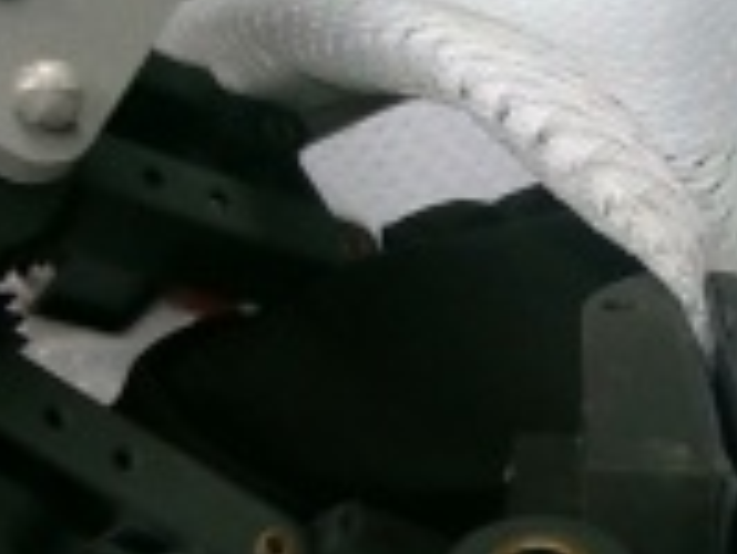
Say whether pixel (501, 357) sits closer to the lens than pixel (606, 401) does. (Y/N)
N
Judging by depth only, is pixel (108, 191) nearer to the viewer than pixel (124, 52)? (Y/N)
N
What depth would a depth sensor at the camera report for the dark garment at (379, 351)?
173mm
Can you measure the dark garment at (379, 351) to pixel (124, 52)?
68mm
what depth is pixel (124, 180) at
184mm
How much distance separates the camera from pixel (108, 445)?
163mm
distance camera pixel (678, 235)
128mm
